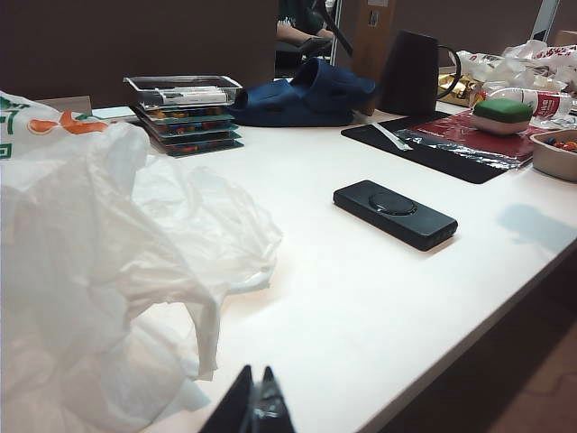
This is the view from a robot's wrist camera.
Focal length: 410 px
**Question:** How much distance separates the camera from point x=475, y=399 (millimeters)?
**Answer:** 1006 millimeters.

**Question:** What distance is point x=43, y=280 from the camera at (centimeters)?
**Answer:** 23.8 centimeters.

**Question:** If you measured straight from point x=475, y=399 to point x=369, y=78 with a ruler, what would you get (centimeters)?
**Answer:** 80.5 centimeters.

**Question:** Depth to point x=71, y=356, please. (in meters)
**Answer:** 0.239 meters.

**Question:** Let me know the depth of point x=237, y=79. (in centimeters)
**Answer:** 89.1 centimeters.

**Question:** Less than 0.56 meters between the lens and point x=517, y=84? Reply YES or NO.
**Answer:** NO.

